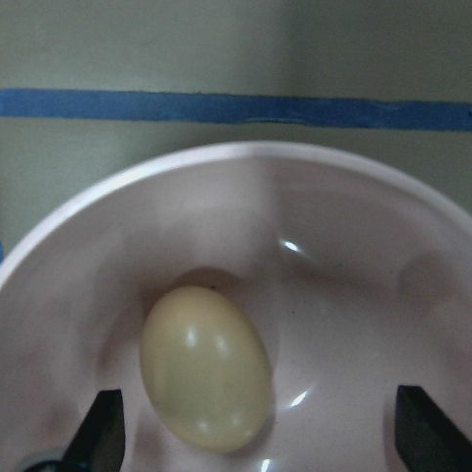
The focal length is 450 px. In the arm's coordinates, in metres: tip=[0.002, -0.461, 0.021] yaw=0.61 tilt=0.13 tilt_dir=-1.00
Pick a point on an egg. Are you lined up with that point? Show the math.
Egg: at (204, 359)
Spot straight below the gripper: (256, 400)
Offset right in the picture ≈ -0.018 m
Offset up in the picture ≈ 0.023 m
Picture right, in the arm's axes = (cos(yaw), sin(yaw)) = (cos(0.61), sin(0.61)) = (0.820, 0.573)
Picture up, in the arm's axes = (-sin(yaw), cos(yaw)) = (-0.573, 0.820)
Move = offset right × picture right + offset up × picture up = -0.018 × (0.820, 0.573) + 0.023 × (-0.573, 0.820) = (-0.028, 0.009) m
Target = tip + move = (0.002, -0.461) + (-0.028, 0.009) = (-0.026, -0.452) m
Length of the move = √((-0.028)² + 0.009²) = 0.029 m
Lined up (within 0.02 m)? 0.029 ≥ 0.02, so no
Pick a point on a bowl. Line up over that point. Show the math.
Bowl: at (372, 287)
Spot straight below the gripper: (256, 400)
Offset right in the picture ≈ 0.039 m
Offset up in the picture ≈ 0.041 m
Picture right, in the arm's axes = (cos(yaw), sin(yaw)) = (cos(0.61), sin(0.61)) = (0.820, 0.573)
Picture up, in the arm's axes = (-sin(yaw), cos(yaw)) = (-0.573, 0.820)
Move = offset right × picture right + offset up × picture up = 0.039 × (0.820, 0.573) + 0.041 × (-0.573, 0.820) = (0.008, 0.056) m
Target = tip + move = (0.002, -0.461) + (0.008, 0.056) = (0.010, -0.405) m
Length of the move = √(0.008² + 0.056²) = 0.057 m
Already lined up (within 0.02 m)? 0.057 ≥ 0.02, so no
